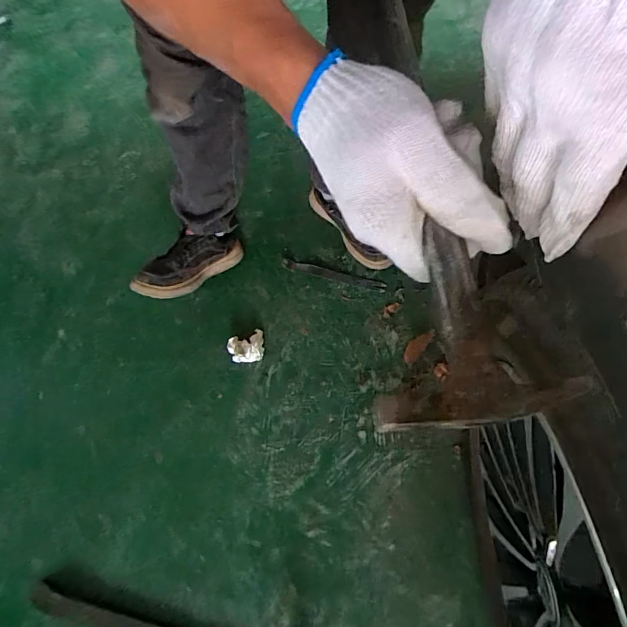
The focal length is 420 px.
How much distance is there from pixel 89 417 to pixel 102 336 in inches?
6.98

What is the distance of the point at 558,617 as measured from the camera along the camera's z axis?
403mm

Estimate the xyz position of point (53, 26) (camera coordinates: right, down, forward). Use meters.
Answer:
(-0.794, -0.883, 1.331)

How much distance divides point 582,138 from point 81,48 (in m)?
1.544

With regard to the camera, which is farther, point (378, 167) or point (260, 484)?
point (260, 484)

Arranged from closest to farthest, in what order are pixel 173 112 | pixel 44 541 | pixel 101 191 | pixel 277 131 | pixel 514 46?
pixel 514 46 → pixel 173 112 → pixel 44 541 → pixel 277 131 → pixel 101 191

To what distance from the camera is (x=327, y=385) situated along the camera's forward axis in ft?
2.802

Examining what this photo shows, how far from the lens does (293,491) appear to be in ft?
2.592

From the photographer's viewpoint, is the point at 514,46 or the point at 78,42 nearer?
the point at 514,46

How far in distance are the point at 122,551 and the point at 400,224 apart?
2.689 ft

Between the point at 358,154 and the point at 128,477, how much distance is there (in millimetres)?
817

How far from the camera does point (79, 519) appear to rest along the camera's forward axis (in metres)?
0.811

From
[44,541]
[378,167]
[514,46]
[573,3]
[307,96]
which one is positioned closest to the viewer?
[573,3]

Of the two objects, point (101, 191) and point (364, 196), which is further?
point (101, 191)

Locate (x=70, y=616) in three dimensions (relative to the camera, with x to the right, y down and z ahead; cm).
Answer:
(-41.4, 51.8, 75.3)

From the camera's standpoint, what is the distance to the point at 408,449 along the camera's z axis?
31.15 inches

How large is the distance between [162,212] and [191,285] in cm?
33.6

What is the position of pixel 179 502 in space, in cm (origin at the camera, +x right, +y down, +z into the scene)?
(-24.4, 34.7, 79.2)

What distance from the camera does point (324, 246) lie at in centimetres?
93.4

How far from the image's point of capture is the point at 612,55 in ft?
0.432

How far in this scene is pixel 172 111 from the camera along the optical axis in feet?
2.132

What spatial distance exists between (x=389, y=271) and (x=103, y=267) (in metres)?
0.674

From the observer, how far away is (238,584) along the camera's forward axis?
0.741m
